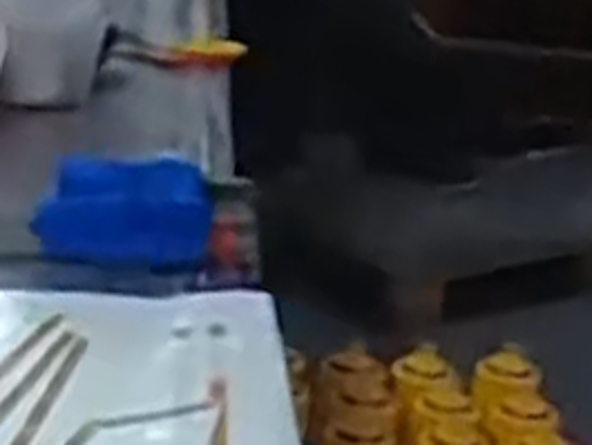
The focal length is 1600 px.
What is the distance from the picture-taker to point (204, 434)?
33.85 inches

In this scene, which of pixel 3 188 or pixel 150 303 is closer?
pixel 150 303

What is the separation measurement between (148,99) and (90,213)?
1.807ft

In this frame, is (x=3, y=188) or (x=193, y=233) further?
(x=3, y=188)

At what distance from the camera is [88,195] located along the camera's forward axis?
112.7 centimetres

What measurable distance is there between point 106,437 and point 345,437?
3.794ft

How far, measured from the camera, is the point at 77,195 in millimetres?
1131

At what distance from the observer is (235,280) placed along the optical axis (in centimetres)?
110.0

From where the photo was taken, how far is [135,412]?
90.8cm

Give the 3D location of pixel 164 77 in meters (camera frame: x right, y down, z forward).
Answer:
(-0.141, -0.155, 1.715)

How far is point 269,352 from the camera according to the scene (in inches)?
39.45

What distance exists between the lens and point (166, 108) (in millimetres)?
1617

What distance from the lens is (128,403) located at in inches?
36.42

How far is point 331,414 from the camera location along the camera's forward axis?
2.03 metres

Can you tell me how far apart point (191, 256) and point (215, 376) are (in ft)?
0.62

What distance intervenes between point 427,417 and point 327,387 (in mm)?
140

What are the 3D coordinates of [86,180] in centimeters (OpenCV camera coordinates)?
(-15.5, -3.1, 117.7)

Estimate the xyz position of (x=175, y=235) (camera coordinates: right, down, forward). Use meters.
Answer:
(-0.084, 0.009, 1.110)

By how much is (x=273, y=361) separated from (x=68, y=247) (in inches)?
8.09

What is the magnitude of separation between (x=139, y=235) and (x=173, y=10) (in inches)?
35.49
